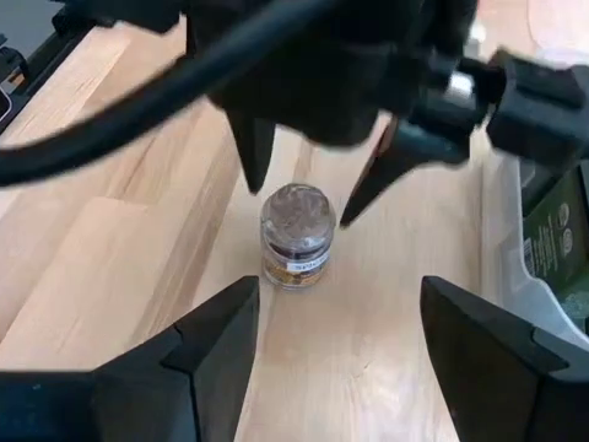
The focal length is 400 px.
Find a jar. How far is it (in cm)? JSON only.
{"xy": [298, 216], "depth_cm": 20.1}
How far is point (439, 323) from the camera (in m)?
0.09
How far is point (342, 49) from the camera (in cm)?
7.9
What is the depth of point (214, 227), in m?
0.26
